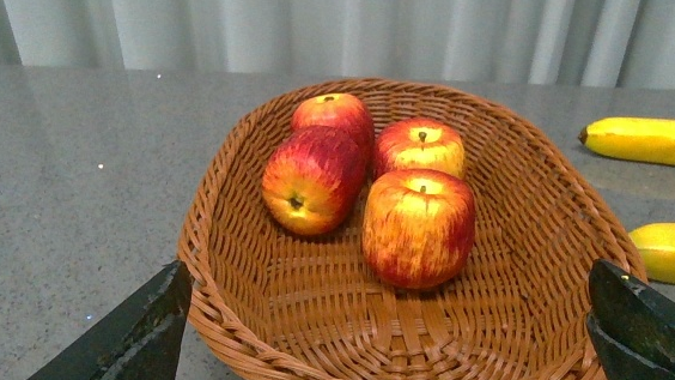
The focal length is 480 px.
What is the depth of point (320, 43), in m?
0.674
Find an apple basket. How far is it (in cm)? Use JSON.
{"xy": [480, 357], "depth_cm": 24.6}
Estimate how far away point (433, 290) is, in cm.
28.8
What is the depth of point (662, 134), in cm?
44.5
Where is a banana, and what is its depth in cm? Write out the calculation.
Pixel: (664, 142)
Endpoints: (648, 162), (655, 119)
Apparent size = √((655 − 648)² + (162 − 119)²) = 44 px
Real size ≈ 4.2 cm
Depth = focal length × real size / apparent size = 480 × 4.2 / 44 = 45.8 cm
